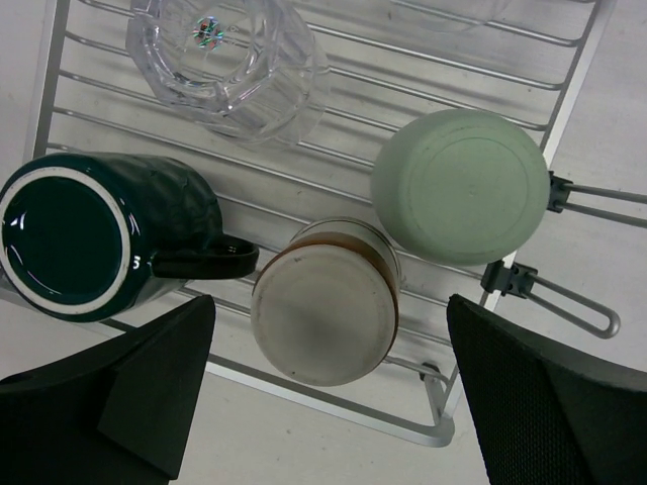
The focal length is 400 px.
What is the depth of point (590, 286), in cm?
28.4
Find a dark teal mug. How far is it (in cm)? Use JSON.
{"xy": [106, 231], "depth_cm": 17.9}
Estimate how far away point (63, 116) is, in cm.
31.2
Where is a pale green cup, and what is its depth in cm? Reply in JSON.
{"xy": [461, 181], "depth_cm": 13.8}
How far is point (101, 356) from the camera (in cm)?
8.9
